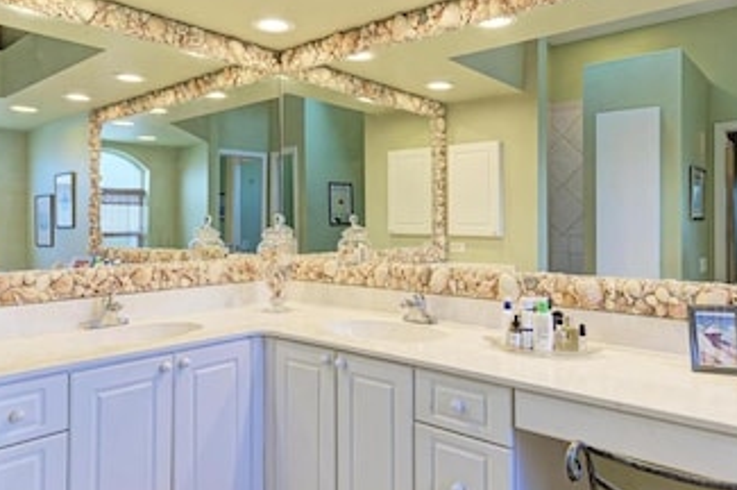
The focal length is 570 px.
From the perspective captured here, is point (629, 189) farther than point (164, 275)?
No

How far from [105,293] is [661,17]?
2.19m

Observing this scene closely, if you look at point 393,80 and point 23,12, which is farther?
point 393,80

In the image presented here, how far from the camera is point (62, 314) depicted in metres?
2.09

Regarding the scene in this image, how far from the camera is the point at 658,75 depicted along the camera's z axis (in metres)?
1.80

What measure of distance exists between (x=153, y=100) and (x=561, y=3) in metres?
1.71

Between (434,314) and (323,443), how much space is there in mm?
681

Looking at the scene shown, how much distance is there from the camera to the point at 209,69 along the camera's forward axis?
2.59m

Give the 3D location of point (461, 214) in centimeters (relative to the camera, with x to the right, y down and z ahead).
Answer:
(38, -13, 231)

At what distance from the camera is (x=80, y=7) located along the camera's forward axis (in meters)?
2.09

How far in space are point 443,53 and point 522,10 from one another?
39 centimetres

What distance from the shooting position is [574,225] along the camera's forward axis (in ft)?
6.46

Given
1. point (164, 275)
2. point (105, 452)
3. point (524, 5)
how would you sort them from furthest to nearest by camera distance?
point (164, 275), point (524, 5), point (105, 452)

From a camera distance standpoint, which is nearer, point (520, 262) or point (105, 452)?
point (105, 452)

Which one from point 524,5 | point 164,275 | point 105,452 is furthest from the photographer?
point 164,275

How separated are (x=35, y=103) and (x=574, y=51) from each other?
1955mm

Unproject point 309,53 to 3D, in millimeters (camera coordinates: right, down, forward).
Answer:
(-286, -936, 2721)

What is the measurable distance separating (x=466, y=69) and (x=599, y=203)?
2.50 ft

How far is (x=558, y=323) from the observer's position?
1794 mm

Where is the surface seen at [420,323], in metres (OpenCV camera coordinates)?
(0.20, 0.30, 2.24)

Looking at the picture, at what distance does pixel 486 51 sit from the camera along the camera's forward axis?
2.19m

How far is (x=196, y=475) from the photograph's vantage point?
1.92 metres

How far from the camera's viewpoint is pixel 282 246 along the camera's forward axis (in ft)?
9.18
